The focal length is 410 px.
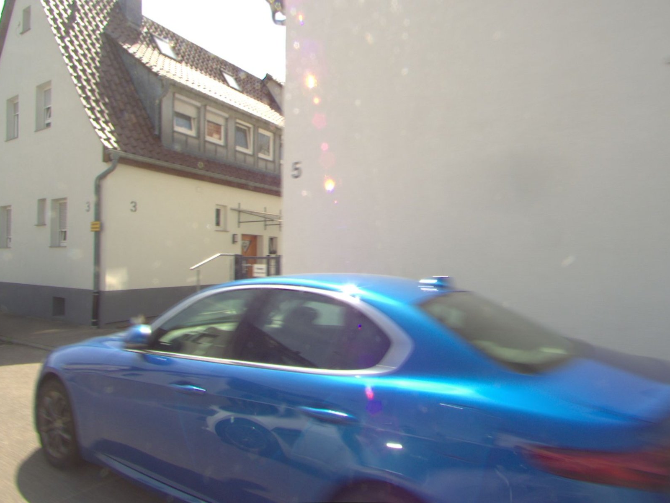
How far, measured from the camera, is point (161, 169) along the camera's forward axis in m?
10.1

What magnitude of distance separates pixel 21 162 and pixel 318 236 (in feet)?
33.9

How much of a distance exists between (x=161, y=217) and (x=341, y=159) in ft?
20.1

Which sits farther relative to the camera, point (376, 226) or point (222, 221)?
point (222, 221)

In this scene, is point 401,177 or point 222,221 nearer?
point 401,177

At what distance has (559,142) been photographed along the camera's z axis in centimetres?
457

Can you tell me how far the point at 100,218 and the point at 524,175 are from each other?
8676 mm

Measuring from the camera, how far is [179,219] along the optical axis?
10779 mm

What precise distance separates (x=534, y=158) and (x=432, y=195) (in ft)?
4.09

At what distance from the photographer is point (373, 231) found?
227 inches

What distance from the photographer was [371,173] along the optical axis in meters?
5.81

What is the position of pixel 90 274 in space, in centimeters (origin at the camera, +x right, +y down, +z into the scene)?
(-562, 51, 958)

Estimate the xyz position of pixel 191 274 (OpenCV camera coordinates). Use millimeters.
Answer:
(-3840, 604, 11088)

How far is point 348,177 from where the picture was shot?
6022mm

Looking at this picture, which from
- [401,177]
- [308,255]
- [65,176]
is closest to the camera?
[401,177]

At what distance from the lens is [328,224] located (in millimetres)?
6206

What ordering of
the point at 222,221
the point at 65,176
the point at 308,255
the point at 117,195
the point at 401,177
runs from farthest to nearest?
the point at 222,221 → the point at 65,176 → the point at 117,195 → the point at 308,255 → the point at 401,177

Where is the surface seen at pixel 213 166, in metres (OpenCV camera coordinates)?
(-3.39, -2.30, 11.69)

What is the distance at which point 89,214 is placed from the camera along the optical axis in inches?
380

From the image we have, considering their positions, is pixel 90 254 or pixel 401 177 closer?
pixel 401 177

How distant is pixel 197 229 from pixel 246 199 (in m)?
2.08

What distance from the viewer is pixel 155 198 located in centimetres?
1019

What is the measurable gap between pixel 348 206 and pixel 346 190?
0.74 ft
